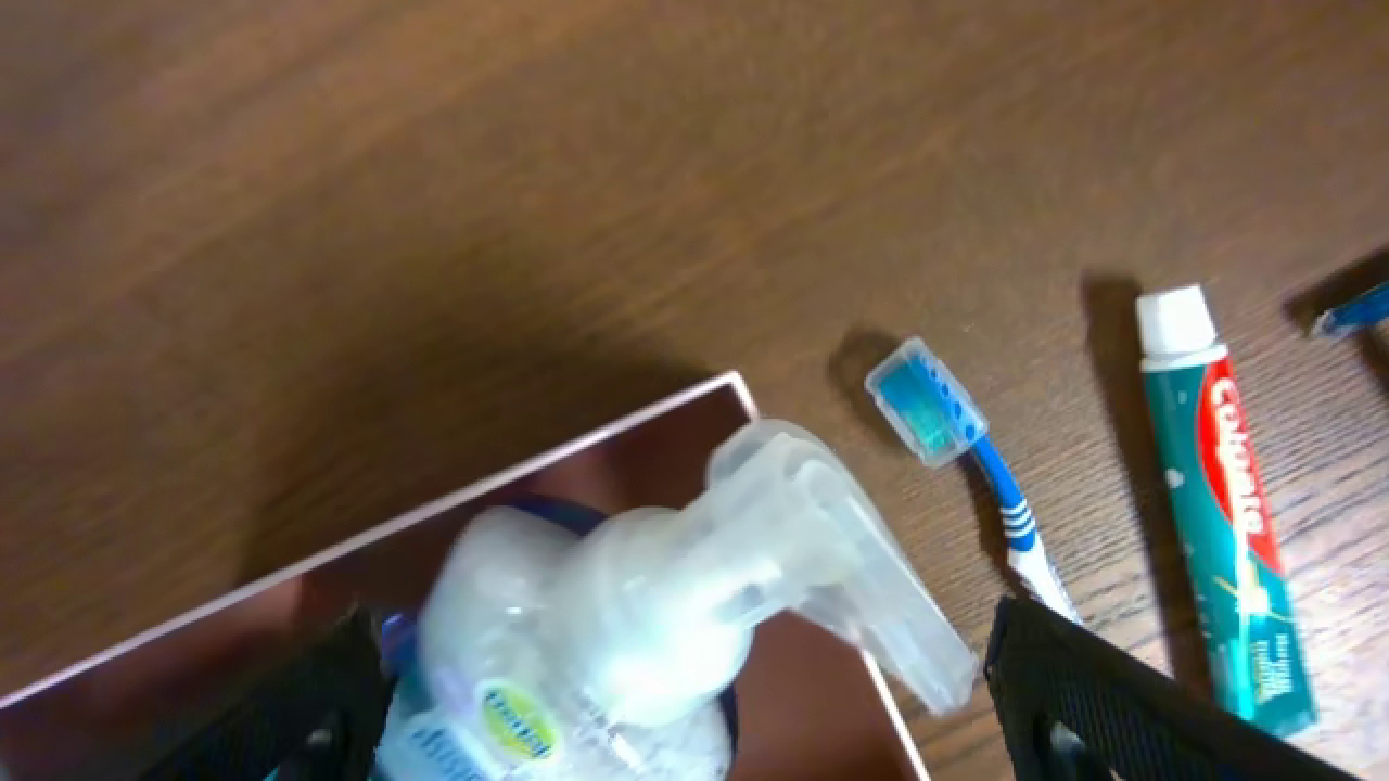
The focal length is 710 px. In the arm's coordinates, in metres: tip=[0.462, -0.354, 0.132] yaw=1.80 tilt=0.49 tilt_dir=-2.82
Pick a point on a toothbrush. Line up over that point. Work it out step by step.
Toothbrush: pixel (934, 413)
Where the gripper would land: (700, 577)
Error right in the image ~ 0.067 m
Error up in the image ~ 0.032 m
Image right, in the arm's axes = (cos(yaw), sin(yaw)) = (cos(1.80), sin(1.80)) = (-0.227, 0.974)
Image up, in the arm's axes = (-sin(yaw), cos(yaw)) = (-0.974, -0.227)
Move = error right * image right + error up * image up = 0.067 * (-0.227, 0.974) + 0.032 * (-0.974, -0.227) = (-0.046, 0.058) m
Goal = tip + move = (0.462, -0.354) + (-0.046, 0.058) = (0.416, -0.296) m
Length of the move = sqrt((-0.046)**2 + 0.058**2) = 0.074 m
Lined up already (within 0.02 m)? 0.074 >= 0.02, so no
